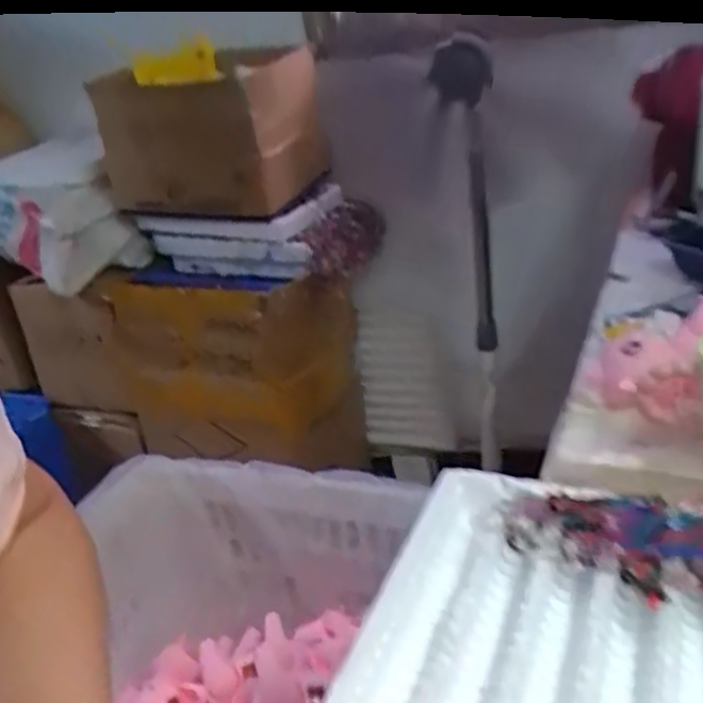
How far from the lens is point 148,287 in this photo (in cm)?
146.9

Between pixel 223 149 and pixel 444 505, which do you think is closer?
pixel 444 505

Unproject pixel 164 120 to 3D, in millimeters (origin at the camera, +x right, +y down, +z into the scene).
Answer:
(-316, -390, 1255)

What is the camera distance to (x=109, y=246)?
1430 mm

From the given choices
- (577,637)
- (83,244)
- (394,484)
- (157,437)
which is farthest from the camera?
(157,437)

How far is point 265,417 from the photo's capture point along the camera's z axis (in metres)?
1.521

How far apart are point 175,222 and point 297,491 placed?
27.12 inches

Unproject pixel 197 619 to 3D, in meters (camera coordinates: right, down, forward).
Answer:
(-0.251, 0.436, 1.208)

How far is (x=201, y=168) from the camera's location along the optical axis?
1296mm

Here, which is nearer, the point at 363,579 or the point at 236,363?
the point at 363,579

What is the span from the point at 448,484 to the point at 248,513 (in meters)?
0.734

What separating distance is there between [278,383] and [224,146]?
474 mm

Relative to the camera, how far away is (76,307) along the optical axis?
1598mm

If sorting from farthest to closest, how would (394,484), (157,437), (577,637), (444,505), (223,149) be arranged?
(157,437)
(223,149)
(394,484)
(444,505)
(577,637)

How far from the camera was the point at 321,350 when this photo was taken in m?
1.486

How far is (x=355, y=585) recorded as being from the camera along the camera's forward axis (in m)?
1.133

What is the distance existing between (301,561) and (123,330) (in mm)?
651

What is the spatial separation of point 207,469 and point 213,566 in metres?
0.164

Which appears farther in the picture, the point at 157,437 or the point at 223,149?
the point at 157,437

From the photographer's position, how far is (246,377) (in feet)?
4.822

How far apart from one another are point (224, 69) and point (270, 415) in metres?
0.677

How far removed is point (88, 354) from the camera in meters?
1.634

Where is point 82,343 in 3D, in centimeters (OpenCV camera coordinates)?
(-59.2, -1.8, 163.3)
